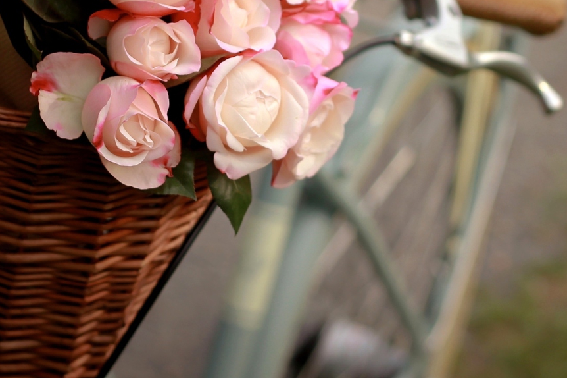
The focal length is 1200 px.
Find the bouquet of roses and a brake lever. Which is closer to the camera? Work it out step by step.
Bouquet of roses: pixel (180, 17), depth ≈ 60.4 cm
Brake lever: pixel (453, 45), depth ≈ 79.6 cm
Compare the depths: 60.4 < 79.6
Answer: bouquet of roses
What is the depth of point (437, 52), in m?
0.790
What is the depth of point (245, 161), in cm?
59.4
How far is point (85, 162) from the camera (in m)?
0.608
